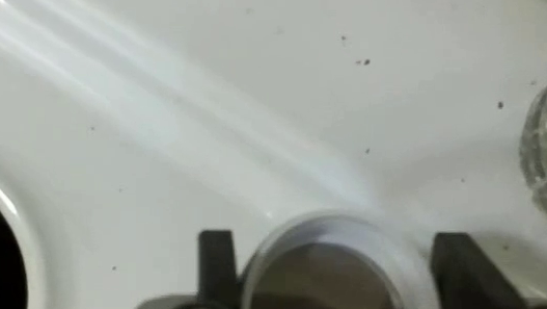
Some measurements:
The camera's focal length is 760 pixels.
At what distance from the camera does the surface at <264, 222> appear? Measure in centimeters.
~26.8 centimeters
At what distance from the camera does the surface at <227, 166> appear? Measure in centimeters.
~27.0 centimeters
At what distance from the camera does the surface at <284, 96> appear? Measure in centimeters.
~26.5 centimeters
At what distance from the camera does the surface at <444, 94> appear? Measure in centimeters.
~26.9 centimeters
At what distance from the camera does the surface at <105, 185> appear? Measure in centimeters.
~26.1 centimeters
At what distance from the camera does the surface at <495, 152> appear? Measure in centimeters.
~26.5 centimeters
